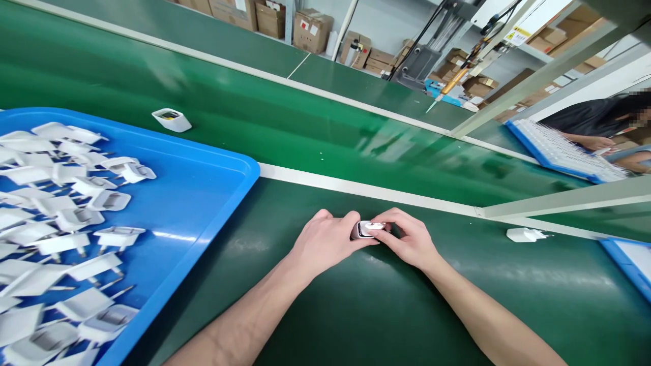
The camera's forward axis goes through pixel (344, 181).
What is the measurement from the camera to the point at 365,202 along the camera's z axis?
1.186 ft

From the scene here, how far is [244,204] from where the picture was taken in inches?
11.32

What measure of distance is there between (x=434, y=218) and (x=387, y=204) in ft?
0.421

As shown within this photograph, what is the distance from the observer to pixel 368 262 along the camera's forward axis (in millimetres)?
284

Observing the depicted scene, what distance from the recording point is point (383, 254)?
0.296 metres

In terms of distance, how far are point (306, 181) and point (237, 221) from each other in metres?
0.146

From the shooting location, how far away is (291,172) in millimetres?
341

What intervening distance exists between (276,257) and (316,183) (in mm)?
183

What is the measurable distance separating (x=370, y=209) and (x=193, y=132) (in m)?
0.482

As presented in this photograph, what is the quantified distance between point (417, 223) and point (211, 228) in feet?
0.967

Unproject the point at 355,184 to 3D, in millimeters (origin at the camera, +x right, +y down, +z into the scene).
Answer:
(24, 9, 372)

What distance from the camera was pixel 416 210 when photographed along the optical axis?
394 millimetres

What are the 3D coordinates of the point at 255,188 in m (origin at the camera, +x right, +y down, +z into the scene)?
(-0.163, 0.017, 0.305)

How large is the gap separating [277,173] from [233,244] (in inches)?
6.80

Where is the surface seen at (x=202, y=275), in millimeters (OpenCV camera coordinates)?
(-191, 167, 222)

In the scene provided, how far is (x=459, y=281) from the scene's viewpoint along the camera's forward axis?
0.819 feet

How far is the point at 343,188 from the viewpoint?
1.183 ft

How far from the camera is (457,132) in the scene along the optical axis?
668mm
